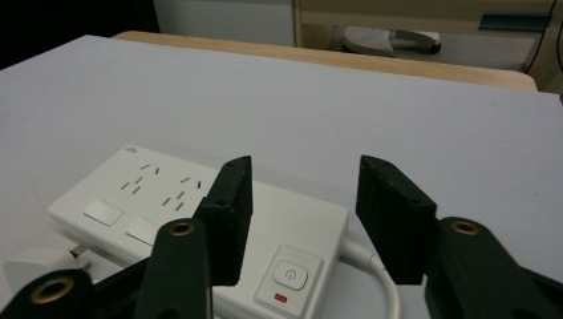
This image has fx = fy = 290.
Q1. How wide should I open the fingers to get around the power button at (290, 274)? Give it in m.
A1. 0.012 metres

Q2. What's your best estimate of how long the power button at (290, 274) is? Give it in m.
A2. 0.019 metres

